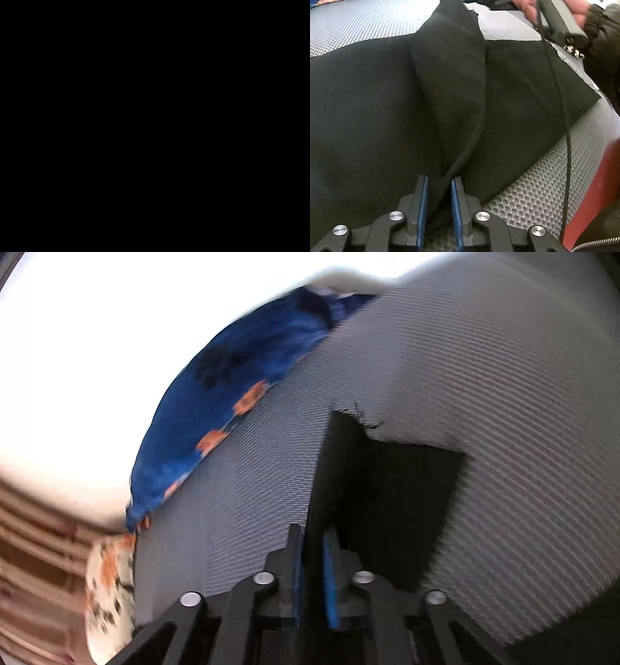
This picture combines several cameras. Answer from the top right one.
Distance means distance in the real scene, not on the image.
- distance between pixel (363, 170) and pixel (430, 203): 5.1 centimetres
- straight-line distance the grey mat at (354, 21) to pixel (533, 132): 31.6 centimetres
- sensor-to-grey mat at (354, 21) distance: 23.0 centimetres
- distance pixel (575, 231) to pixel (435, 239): 14.6 centimetres
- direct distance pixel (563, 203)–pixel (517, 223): 6.2 centimetres
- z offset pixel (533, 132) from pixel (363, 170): 7.5 centimetres
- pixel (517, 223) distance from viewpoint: 12.8 centimetres
